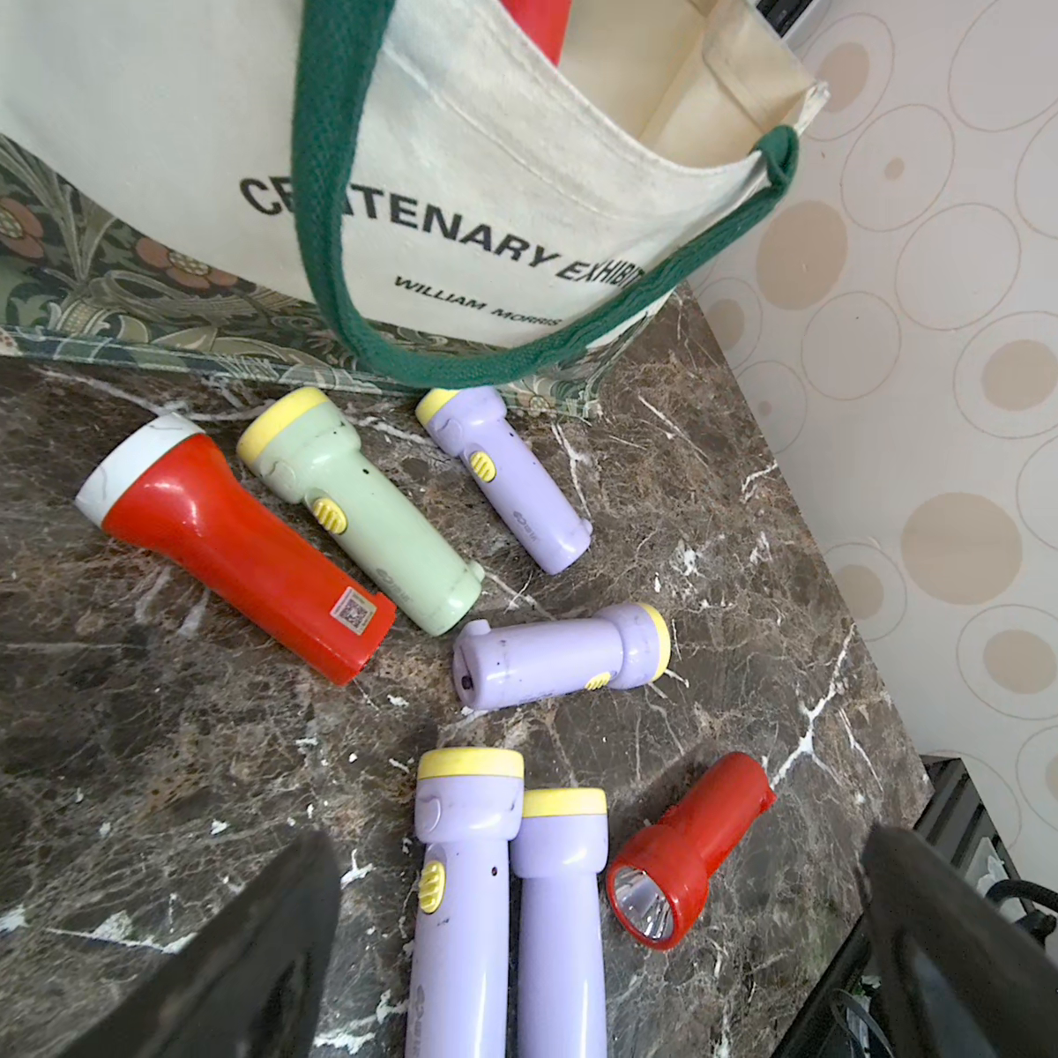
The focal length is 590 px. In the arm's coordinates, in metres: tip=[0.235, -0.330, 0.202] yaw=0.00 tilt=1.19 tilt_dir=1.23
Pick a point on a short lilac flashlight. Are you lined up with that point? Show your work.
Short lilac flashlight: at (512, 476)
Where the gripper would land if lowered straight down: (272, 919)
Offset right in the image: about 0.060 m
Offset up in the image: about 0.201 m
Image right, in the arm's axes = (cos(yaw), sin(yaw)) = (cos(0.00), sin(0.00)) = (1.000, 0.000)
Image up, in the arm's axes = (-sin(yaw), cos(yaw)) = (0.000, 1.000)
Move = offset right * image right + offset up * image up = 0.060 * (1.000, 0.000) + 0.201 * (0.000, 1.000) = (0.060, 0.201) m
New position = tip + move = (0.235, -0.330) + (0.060, 0.201) = (0.295, -0.129) m
Length of the move = sqrt(0.060^2 + 0.201^2) = 0.210 m
Lined up (within 0.02 m)? 0.210 >= 0.02, so no
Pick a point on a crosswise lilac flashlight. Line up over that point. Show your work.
Crosswise lilac flashlight: at (557, 651)
Where the gripper would land if lowered straight down: (272, 919)
Offset right in the image: about 0.094 m
Offset up in the image: about 0.110 m
Image right, in the arm's axes = (cos(yaw), sin(yaw)) = (cos(0.00), sin(0.00)) = (1.000, 0.000)
Image up, in the arm's axes = (-sin(yaw), cos(yaw)) = (0.000, 1.000)
Move = offset right * image right + offset up * image up = 0.094 * (1.000, 0.000) + 0.110 * (0.000, 1.000) = (0.094, 0.110) m
New position = tip + move = (0.235, -0.330) + (0.094, 0.110) = (0.329, -0.220) m
Length of the move = sqrt(0.094^2 + 0.110^2) = 0.145 m
Lined up to begin with (within 0.02 m)? 0.145 >= 0.02, so no
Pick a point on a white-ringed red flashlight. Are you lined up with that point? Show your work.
White-ringed red flashlight: at (236, 539)
Where the gripper would land if lowered straight down: (272, 919)
Offset right in the image: about -0.056 m
Offset up in the image: about 0.116 m
Image right, in the arm's axes = (cos(yaw), sin(yaw)) = (cos(0.00), sin(0.00)) = (1.000, 0.000)
Image up, in the arm's axes = (-sin(yaw), cos(yaw)) = (0.000, 1.000)
Move = offset right * image right + offset up * image up = -0.056 * (1.000, 0.000) + 0.116 * (0.000, 1.000) = (-0.056, 0.116) m
New position = tip + move = (0.235, -0.330) + (-0.056, 0.116) = (0.179, -0.214) m
Length of the move = sqrt((-0.056)^2 + 0.116^2) = 0.129 m
Lined up (within 0.02 m)? 0.129 >= 0.02, so no
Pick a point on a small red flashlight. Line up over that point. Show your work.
Small red flashlight: at (686, 853)
Where the gripper would land if lowered straight down: (272, 919)
Offset right in the image: about 0.172 m
Offset up in the image: about 0.029 m
Image right, in the arm's axes = (cos(yaw), sin(yaw)) = (cos(0.00), sin(0.00)) = (1.000, 0.000)
Image up, in the arm's axes = (-sin(yaw), cos(yaw)) = (0.000, 1.000)
Move = offset right * image right + offset up * image up = 0.172 * (1.000, 0.000) + 0.029 * (0.000, 1.000) = (0.172, 0.029) m
New position = tip + move = (0.235, -0.330) + (0.172, 0.029) = (0.407, -0.301) m
Length of the move = sqrt(0.172^2 + 0.029^2) = 0.174 m
Lined up to begin with (within 0.02 m)? 0.174 >= 0.02, so no
